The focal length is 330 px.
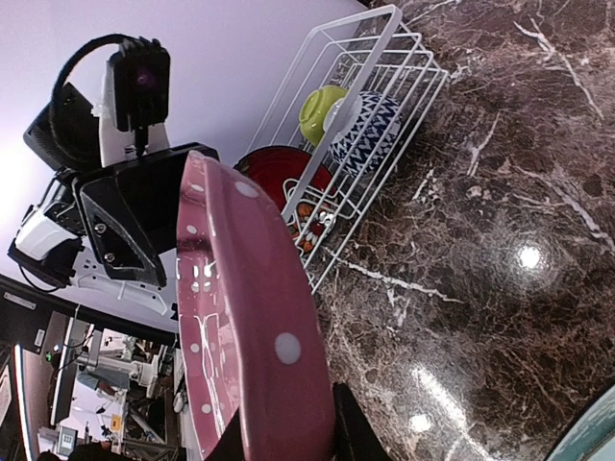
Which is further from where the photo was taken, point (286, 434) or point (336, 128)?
point (336, 128)

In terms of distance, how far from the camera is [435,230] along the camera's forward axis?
0.294 metres

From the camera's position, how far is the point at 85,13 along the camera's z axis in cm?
50.0

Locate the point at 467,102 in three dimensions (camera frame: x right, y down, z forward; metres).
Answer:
(0.179, -0.136, 0.299)

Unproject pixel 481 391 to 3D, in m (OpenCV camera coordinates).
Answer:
(0.133, 0.117, 0.195)

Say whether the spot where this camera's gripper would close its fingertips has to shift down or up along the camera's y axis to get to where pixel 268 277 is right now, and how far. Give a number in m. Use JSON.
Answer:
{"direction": "up", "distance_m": 0.041}

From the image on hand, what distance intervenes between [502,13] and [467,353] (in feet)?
1.192

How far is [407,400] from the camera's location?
250 mm

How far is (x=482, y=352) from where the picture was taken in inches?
8.17

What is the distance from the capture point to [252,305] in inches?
2.86

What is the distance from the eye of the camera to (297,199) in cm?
32.1

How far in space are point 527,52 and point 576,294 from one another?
9.19 inches

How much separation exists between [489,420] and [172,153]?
28.7cm

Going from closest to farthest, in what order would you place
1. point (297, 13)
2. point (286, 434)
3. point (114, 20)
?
point (286, 434)
point (114, 20)
point (297, 13)

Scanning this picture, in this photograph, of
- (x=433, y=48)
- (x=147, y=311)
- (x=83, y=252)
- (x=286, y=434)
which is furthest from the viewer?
(x=147, y=311)

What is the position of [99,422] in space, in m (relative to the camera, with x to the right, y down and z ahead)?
(-2.142, 2.056, 2.685)

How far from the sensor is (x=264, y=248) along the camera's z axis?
8.4 cm

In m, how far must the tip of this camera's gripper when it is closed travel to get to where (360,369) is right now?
0.249

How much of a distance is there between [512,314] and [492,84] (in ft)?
0.736

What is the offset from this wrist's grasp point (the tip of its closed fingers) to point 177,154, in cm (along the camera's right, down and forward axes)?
(-8.0, -10.2, 10.8)

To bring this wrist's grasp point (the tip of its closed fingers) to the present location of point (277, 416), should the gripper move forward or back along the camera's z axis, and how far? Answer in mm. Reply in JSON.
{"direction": "back", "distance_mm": 30}

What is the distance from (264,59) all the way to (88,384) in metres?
3.298

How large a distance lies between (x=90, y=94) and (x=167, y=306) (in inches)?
18.78

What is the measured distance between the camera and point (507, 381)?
180 millimetres

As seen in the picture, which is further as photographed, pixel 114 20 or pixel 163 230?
pixel 114 20

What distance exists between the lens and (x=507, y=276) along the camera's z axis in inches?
8.32

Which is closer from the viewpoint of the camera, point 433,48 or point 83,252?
point 433,48
